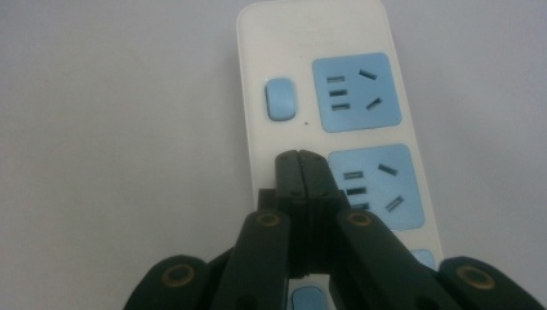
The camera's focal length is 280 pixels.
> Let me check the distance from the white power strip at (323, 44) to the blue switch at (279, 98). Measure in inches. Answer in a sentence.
The distance from the white power strip at (323, 44) to the blue switch at (279, 98) is 1.3 inches.
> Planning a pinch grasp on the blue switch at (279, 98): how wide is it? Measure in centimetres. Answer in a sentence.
The blue switch at (279, 98) measures 1.3 centimetres across.
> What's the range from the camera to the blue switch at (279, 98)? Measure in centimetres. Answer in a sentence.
The blue switch at (279, 98) sits 11.9 centimetres from the camera.
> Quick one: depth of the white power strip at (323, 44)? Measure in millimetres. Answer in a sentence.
The camera is separated from the white power strip at (323, 44) by 127 millimetres.
